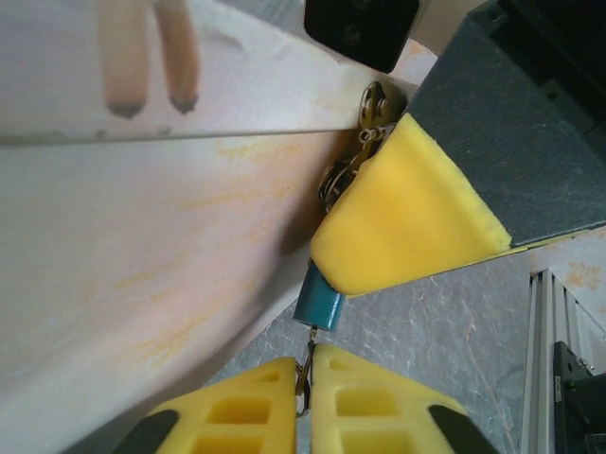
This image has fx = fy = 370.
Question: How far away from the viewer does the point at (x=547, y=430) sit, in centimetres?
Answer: I'd estimate 35.9 cm.

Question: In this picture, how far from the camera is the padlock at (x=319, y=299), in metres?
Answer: Roughly 0.091 m.

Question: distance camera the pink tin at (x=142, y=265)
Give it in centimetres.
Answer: About 5.1 cm.

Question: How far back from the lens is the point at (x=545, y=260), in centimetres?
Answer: I'd estimate 66.2 cm.

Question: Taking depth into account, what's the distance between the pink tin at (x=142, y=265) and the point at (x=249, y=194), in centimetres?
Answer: Best guess: 2.3 cm.

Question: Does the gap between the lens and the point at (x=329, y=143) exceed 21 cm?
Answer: No.

